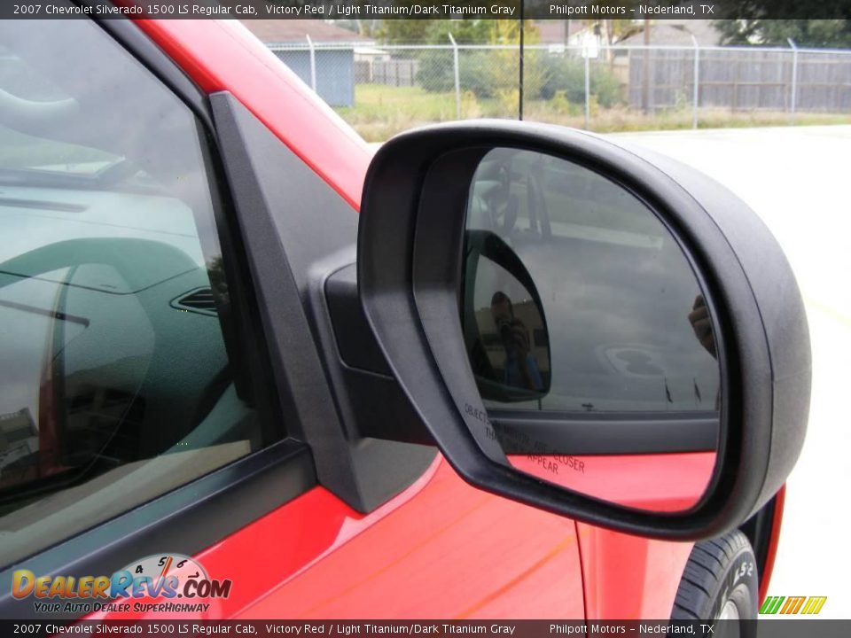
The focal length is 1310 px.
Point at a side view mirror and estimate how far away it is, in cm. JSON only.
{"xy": [584, 326], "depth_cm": 77.2}
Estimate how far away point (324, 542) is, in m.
0.741
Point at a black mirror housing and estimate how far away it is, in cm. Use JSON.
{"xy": [712, 248], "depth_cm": 63.0}
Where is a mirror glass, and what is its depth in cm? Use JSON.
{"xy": [589, 334], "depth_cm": 77.4}
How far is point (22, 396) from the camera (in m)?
0.699
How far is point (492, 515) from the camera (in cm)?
83.6
